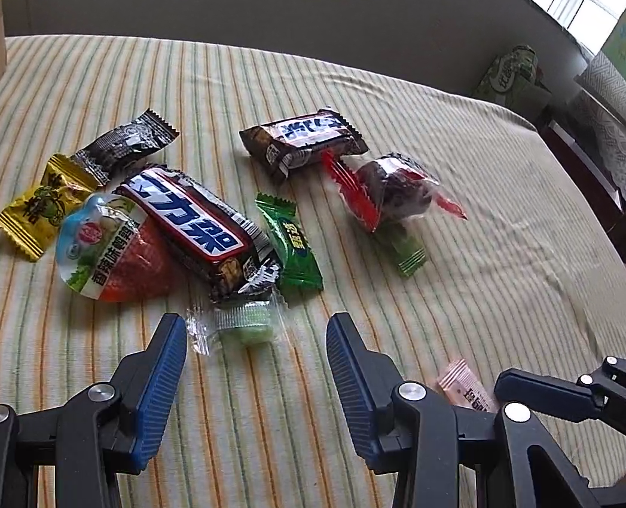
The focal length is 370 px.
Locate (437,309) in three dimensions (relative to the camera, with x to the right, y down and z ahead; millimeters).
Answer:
(64, 29, 180)

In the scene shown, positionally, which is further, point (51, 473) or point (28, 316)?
point (28, 316)

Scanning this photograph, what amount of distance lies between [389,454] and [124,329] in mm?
98

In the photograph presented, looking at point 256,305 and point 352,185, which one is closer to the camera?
point 256,305

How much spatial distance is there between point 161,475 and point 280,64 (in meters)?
0.283

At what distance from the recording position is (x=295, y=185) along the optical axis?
0.193 metres

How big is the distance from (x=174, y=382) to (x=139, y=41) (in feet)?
0.833

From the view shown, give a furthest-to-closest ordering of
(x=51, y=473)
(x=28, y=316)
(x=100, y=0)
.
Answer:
(x=100, y=0), (x=28, y=316), (x=51, y=473)

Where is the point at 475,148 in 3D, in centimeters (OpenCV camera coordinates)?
(15.5, -9.5, 31.1)

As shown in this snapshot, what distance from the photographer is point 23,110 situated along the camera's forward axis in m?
0.149

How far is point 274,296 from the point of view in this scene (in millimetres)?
141

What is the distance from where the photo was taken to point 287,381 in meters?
0.131

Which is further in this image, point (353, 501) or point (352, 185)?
point (352, 185)

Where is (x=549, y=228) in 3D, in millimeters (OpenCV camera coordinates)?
(220, -19, 288)

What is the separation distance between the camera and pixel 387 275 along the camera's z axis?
18.2 cm

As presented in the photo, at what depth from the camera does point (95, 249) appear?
113 millimetres

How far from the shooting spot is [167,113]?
188mm

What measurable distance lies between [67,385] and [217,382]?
5.3 centimetres

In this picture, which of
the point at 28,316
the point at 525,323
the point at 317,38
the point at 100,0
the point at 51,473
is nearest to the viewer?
the point at 51,473

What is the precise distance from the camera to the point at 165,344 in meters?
0.098

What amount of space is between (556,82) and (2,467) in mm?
1316

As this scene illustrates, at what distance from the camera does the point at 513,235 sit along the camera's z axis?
0.822 ft

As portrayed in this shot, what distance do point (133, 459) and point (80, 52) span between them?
259mm
